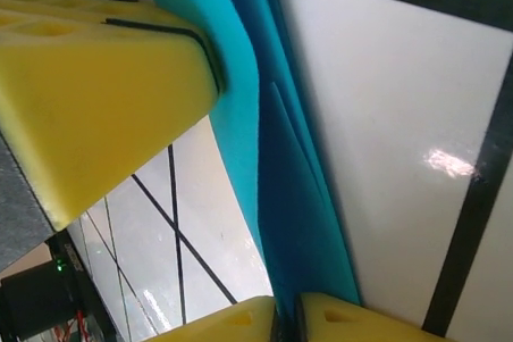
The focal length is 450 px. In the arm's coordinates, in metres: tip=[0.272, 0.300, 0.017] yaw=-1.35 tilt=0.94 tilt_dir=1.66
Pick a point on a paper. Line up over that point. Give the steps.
Paper: at (297, 203)
Where the gripper would land: (289, 317)
Offset right in the image ≈ 0.000 m
Offset up in the image ≈ 0.025 m
Image right, in the arm's axes = (cos(yaw), sin(yaw)) = (cos(-1.35), sin(-1.35)) = (0.219, -0.976)
Image up, in the arm's axes = (-sin(yaw), cos(yaw)) = (0.976, 0.219)
Move = offset right × image right + offset up × image up = 0.000 × (0.219, -0.976) + 0.025 × (0.976, 0.219) = (0.024, 0.005) m
Target = tip + move = (0.272, 0.300) + (0.024, 0.005) = (0.296, 0.305) m
Length of the move = √(0.024² + 0.005²) = 0.025 m
Lined up before moving (within 0.02 m)? 0.025 ≥ 0.02, so no
